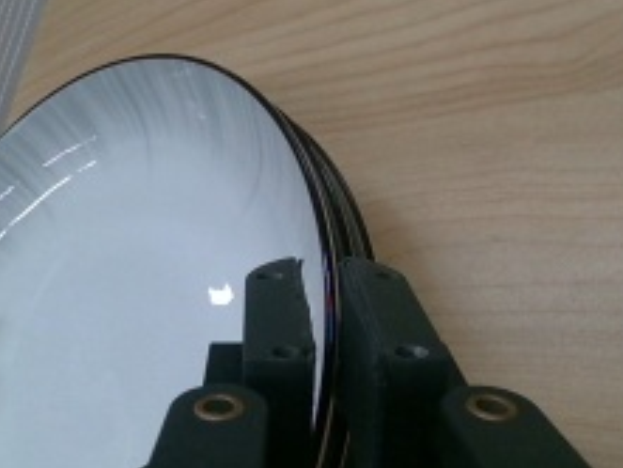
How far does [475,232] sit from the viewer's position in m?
0.155

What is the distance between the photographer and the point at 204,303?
0.176 m

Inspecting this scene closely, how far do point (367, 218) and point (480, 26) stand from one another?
63mm

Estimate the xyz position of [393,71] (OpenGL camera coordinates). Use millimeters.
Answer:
(24, 49, -190)

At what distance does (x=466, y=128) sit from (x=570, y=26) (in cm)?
3.6

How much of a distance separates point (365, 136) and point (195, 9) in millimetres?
118

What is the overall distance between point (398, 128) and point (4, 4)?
1.025ft

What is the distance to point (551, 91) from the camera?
16.1cm

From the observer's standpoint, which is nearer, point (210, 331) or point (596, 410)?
point (596, 410)

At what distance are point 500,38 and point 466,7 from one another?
18 mm

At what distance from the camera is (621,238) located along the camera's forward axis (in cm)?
13.7

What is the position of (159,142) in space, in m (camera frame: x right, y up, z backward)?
(-0.047, 0.028, -0.188)

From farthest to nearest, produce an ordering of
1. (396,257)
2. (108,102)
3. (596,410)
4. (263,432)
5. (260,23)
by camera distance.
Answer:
(260,23) > (108,102) > (396,257) > (596,410) > (263,432)

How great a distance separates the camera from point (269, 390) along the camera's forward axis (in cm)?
7.5

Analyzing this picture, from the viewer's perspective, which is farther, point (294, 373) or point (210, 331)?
point (210, 331)

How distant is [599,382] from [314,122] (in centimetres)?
11.4

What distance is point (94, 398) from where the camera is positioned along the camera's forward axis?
0.613 ft

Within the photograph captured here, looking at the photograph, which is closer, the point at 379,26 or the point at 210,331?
the point at 210,331

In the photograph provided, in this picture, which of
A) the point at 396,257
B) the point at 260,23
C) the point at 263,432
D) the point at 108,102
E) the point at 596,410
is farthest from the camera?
the point at 260,23

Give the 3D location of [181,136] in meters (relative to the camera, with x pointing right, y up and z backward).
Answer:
(-0.039, 0.029, -0.182)

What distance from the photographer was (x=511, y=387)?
0.136m

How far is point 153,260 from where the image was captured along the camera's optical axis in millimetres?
189

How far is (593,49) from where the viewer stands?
159 millimetres
